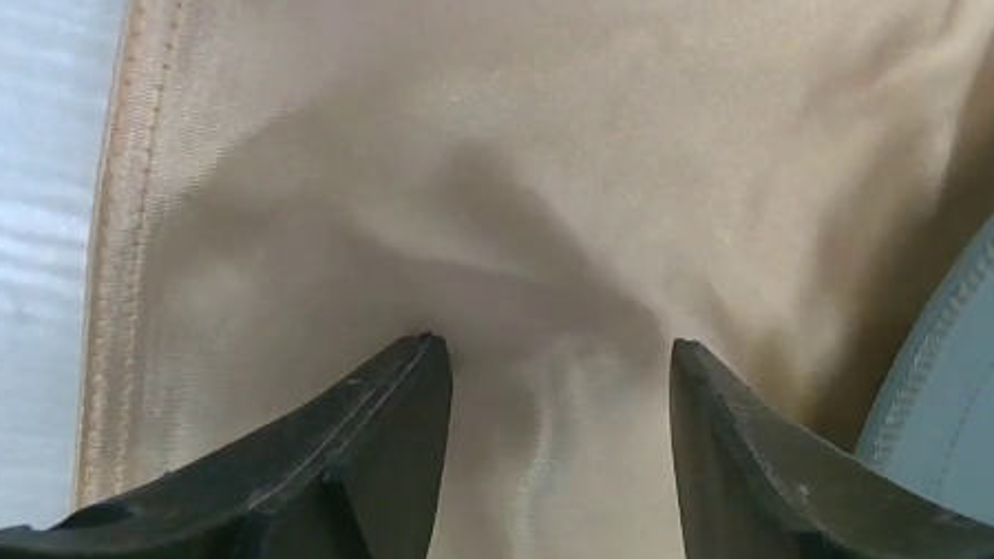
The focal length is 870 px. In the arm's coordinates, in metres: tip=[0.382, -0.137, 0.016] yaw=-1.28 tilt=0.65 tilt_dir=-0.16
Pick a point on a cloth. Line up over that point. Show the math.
Cloth: at (562, 43)
Going straight down, the gripper lands at: (542, 335)
Offset right in the picture ≈ 0.003 m
Offset up in the picture ≈ 0.051 m
Picture right, in the arm's axes = (cos(yaw), sin(yaw)) = (cos(-1.28), sin(-1.28)) = (0.287, -0.958)
Picture up, in the arm's axes = (-sin(yaw), cos(yaw)) = (0.958, 0.287)
Move = offset right × picture right + offset up × picture up = 0.003 × (0.287, -0.958) + 0.051 × (0.958, 0.287) = (0.050, 0.012) m
Target = tip + move = (0.382, -0.137) + (0.050, 0.012) = (0.432, -0.125) m
Length of the move = √(0.050² + 0.012²) = 0.051 m
Lined up already (within 0.02 m)? 0.051 ≥ 0.02, so no
